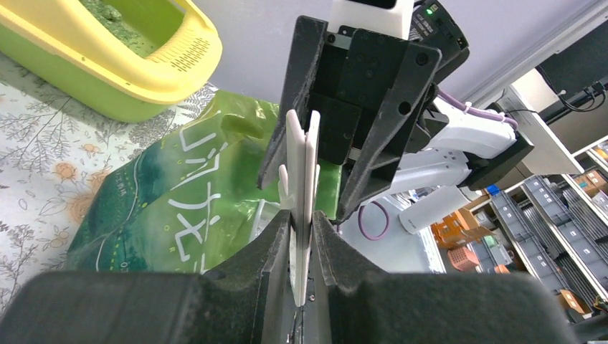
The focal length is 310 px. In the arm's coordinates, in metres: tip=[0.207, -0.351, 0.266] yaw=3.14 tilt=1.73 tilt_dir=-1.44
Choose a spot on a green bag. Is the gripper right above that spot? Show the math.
Green bag: at (168, 222)
Going straight down, the gripper lands: below the picture
Gap right in the picture ~ -0.042 m
Gap up in the picture ~ 0.032 m
Picture right, in the arm's axes = (cos(yaw), sin(yaw)) = (cos(3.14), sin(3.14)) = (-1.000, 0.002)
Picture up, in the arm's axes = (-sin(yaw), cos(yaw)) = (-0.002, -1.000)
Move = gap right * picture right + gap up * picture up = -0.042 * (-1.000, 0.002) + 0.032 * (-0.002, -1.000) = (0.042, -0.032) m
New position = tip + move = (0.207, -0.351) + (0.042, -0.032) = (0.249, -0.383) m
Length of the move = sqrt(0.042**2 + (-0.032)**2) = 0.053 m
Lined up (within 0.02 m)? 0.053 >= 0.02, so no
